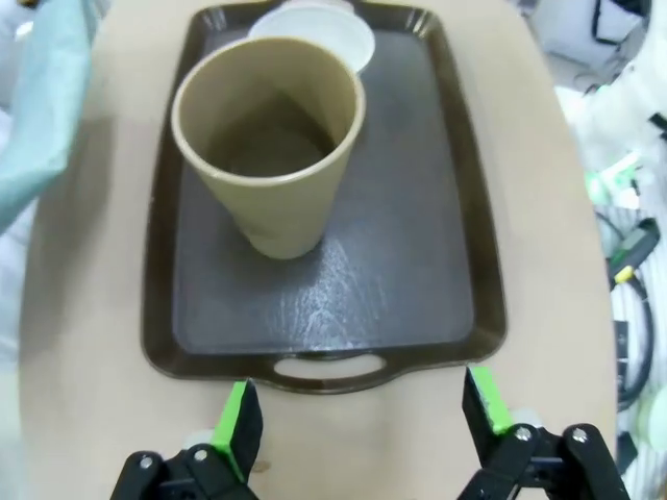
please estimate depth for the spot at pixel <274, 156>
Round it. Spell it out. Twenty-six centimetres
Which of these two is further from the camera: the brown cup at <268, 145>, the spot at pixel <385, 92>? The spot at pixel <385, 92>
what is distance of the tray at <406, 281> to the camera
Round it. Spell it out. Thirty-one centimetres
